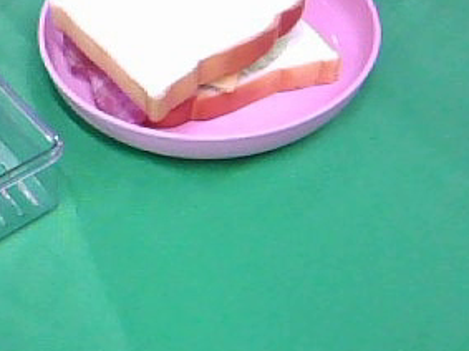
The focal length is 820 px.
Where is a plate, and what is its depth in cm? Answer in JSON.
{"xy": [340, 9], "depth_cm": 53.3}
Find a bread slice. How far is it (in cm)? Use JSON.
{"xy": [186, 15], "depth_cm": 49.6}
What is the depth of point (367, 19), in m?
0.512
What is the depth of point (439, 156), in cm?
47.7
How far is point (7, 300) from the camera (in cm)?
42.4
